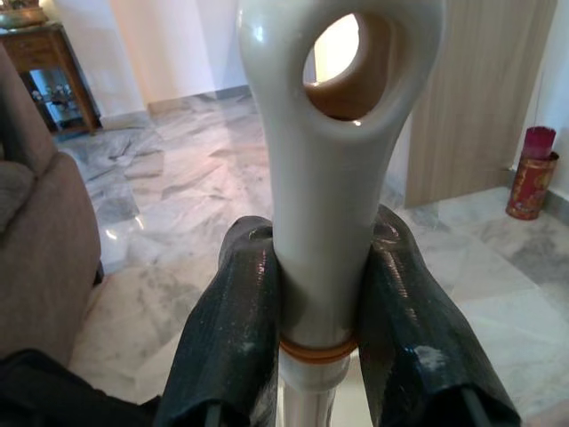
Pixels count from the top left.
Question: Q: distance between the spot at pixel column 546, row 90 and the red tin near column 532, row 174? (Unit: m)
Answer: 0.280

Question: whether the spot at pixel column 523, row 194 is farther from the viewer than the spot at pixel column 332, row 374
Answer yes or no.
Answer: yes

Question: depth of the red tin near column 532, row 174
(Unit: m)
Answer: 1.161

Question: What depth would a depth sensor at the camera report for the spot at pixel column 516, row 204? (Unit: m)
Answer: 1.236

